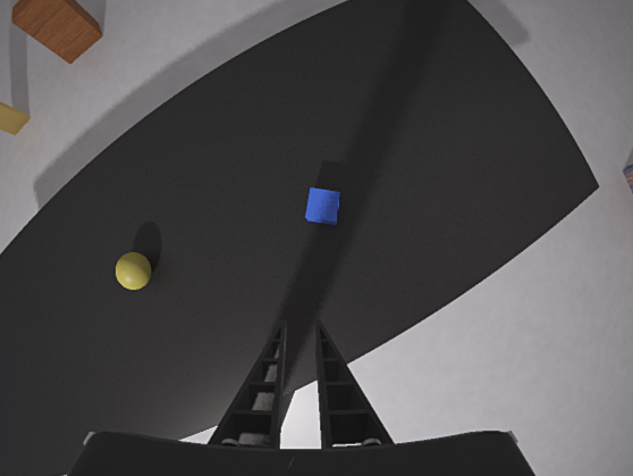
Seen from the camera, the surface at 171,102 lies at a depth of 500 millimetres.
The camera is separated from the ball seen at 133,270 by 430 millimetres.
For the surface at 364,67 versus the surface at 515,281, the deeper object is the surface at 515,281.
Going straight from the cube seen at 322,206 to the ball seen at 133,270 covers 284 millimetres.
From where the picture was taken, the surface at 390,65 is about 477 millimetres away.
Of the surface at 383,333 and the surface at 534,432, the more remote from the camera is the surface at 534,432.
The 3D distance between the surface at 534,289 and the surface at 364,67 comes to 1267 millimetres.
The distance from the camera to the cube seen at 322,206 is 429 millimetres.
